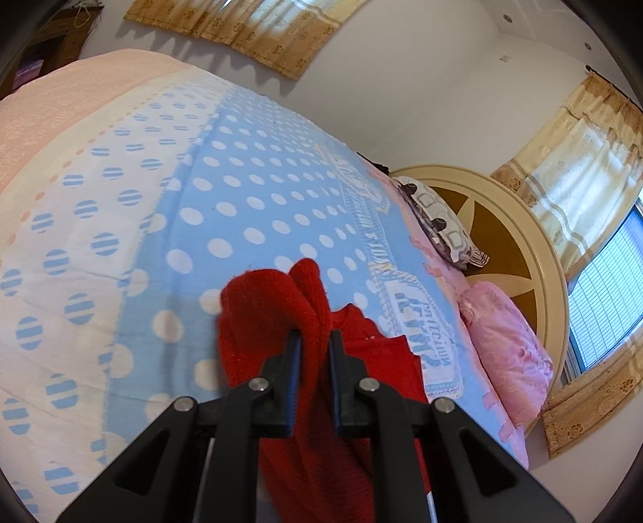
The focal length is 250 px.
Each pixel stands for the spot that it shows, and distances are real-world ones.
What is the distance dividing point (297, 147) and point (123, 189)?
0.542m

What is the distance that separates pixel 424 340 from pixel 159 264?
0.477m

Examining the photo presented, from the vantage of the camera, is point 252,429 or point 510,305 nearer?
point 252,429

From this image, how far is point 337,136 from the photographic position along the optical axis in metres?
1.899

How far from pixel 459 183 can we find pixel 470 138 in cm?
41.5

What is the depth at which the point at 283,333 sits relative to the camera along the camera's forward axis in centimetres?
13.8

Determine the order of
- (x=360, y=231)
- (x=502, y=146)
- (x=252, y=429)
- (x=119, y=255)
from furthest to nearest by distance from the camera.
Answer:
(x=502, y=146), (x=360, y=231), (x=119, y=255), (x=252, y=429)

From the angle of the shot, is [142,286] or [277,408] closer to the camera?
[277,408]

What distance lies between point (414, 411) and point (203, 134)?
507 millimetres

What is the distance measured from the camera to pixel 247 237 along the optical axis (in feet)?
1.025

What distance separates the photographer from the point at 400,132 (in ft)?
5.959

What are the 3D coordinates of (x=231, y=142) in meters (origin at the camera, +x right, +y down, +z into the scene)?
(-0.169, -0.269, 0.429)

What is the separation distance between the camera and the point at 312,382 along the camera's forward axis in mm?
113

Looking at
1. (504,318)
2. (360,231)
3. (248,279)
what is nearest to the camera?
(248,279)

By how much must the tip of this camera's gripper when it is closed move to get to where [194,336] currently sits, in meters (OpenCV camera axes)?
(-0.106, 0.019, 0.064)

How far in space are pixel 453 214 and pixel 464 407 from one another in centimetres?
96.7

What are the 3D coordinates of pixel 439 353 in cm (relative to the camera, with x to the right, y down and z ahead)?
(27.4, 17.2, 47.2)

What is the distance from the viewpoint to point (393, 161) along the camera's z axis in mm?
1829

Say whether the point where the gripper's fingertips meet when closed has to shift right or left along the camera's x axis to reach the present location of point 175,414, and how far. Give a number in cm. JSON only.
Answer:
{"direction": "left", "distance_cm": 4.4}

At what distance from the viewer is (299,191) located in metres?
0.480

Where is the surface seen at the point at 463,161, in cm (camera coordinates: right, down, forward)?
(100.7, -76.5, 130.4)

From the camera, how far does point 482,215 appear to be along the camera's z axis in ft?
3.745

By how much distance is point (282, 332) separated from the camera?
138mm

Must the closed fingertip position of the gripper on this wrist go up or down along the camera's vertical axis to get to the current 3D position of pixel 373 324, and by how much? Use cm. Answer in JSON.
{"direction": "down", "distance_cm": 3.5}

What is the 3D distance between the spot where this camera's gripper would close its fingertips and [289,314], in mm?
19

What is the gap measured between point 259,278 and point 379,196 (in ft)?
2.726

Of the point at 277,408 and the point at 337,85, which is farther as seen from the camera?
the point at 337,85
